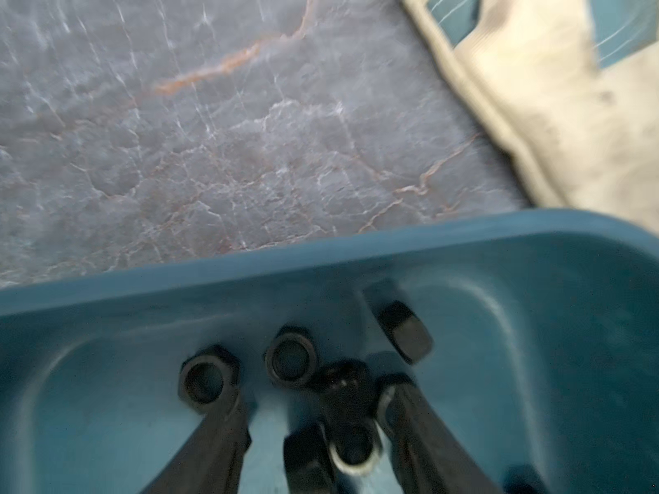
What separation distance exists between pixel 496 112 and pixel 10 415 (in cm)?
23.8

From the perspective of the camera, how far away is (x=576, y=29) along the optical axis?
4.96 inches

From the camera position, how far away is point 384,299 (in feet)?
0.413

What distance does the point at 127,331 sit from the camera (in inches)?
4.57

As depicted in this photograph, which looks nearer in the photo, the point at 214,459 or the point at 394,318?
the point at 214,459

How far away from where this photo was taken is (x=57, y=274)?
119mm

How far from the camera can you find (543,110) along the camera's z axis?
0.412 feet

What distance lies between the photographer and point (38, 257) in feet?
0.392

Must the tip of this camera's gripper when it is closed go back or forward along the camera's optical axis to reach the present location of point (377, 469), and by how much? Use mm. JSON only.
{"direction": "forward", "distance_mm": 25}

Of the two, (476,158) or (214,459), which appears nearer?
(214,459)

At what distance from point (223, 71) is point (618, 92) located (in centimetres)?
18.8

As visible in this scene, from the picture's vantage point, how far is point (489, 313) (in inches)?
5.01

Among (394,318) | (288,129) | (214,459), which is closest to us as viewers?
(214,459)

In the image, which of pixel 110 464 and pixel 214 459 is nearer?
pixel 214 459

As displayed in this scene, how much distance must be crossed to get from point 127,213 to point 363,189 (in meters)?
0.111

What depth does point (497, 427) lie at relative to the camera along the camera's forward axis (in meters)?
0.127

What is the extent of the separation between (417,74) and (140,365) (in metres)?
0.181

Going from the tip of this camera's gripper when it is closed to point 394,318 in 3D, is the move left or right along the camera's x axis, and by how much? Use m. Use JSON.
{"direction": "right", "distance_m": 0.030}

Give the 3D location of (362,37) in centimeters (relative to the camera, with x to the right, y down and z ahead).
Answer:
(1.6, -9.9, 13.9)

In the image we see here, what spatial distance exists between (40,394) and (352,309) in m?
0.136

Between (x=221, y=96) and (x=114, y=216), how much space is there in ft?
0.240

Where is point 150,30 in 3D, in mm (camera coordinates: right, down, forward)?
(-89, -101, 132)

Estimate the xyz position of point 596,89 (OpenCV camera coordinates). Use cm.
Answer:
(11.8, -6.6, 12.7)

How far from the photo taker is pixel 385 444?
0.398 feet

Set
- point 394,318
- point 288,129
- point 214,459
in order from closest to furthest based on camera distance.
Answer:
point 214,459 → point 394,318 → point 288,129

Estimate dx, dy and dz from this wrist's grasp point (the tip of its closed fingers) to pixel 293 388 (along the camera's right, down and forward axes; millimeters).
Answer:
(-10, 4, 15)

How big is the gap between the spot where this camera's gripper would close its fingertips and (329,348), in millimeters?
28
